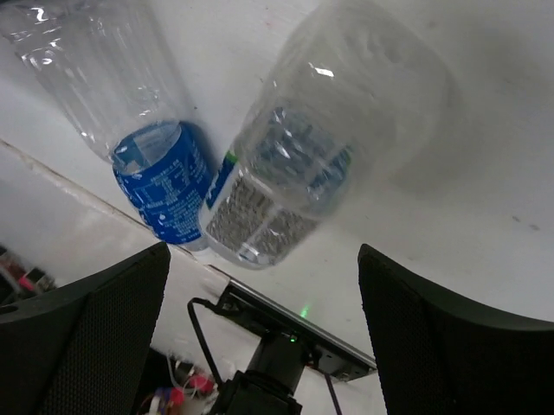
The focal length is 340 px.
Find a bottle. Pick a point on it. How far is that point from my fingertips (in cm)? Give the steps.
Where the fingertips would meet: pixel (262, 250), depth ≈ 14.9 cm
Bottle: pixel (355, 91), depth ≈ 17.6 cm
Forward = object depth - fingertip depth = 17.6 - 14.9 = 2.7 cm
Right of the fingertips ≈ 4.7 cm
Down from the fingertips ≈ -8.0 cm
Distance = sqrt(forward^2 + right^2 + down^2) = sqrt(2.7^2 + 4.7^2 + (-8.0)^2) = 9.7 cm
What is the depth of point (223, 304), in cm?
44.9
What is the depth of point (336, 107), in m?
0.187
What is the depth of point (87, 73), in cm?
25.0
